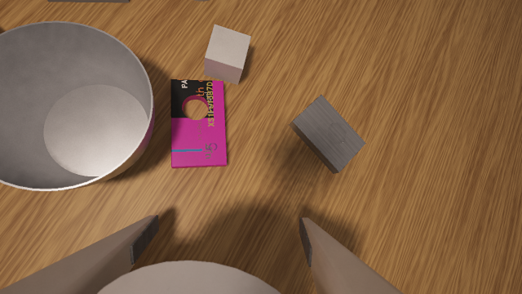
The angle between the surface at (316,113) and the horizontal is 0°.
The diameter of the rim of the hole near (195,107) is 2.2 centimeters.
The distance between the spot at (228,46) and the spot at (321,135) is 11.4 centimeters.
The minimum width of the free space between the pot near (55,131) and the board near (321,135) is 11.7 centimeters.
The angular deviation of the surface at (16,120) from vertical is 13°.
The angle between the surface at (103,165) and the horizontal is 0°.
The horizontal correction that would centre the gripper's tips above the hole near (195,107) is 9.7 centimeters.
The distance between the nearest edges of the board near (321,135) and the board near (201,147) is 6.1 centimeters.
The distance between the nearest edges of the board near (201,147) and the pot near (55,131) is 1.5 centimeters.
